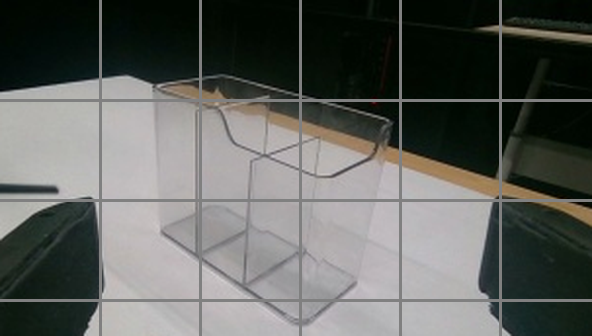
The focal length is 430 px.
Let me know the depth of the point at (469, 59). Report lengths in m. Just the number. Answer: 1.625
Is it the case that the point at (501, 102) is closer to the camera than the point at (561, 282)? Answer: No
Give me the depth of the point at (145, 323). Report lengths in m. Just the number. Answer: 0.208
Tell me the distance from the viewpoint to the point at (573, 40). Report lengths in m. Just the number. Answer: 1.053
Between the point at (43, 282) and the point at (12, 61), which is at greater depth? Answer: point at (12, 61)
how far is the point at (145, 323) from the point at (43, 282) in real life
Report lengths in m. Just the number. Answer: 0.164
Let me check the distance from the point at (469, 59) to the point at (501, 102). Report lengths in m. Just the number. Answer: 0.427
